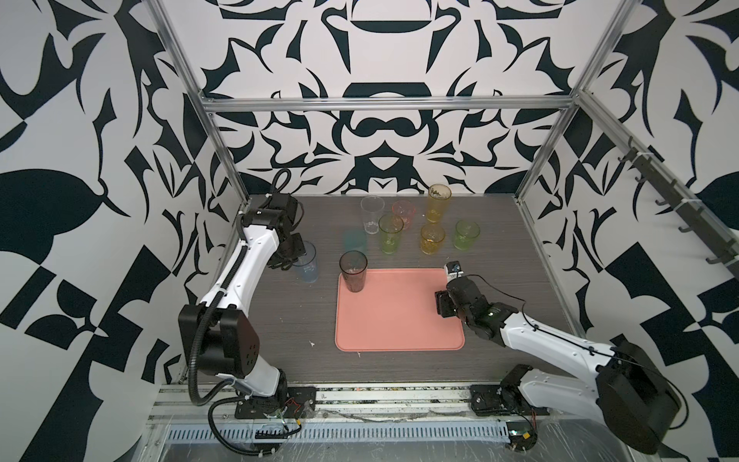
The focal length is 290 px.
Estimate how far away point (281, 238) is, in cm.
61.1
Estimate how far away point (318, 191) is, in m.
1.265
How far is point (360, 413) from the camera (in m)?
0.745
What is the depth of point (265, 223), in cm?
57.1
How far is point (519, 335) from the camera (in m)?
0.563
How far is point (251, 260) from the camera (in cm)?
50.9
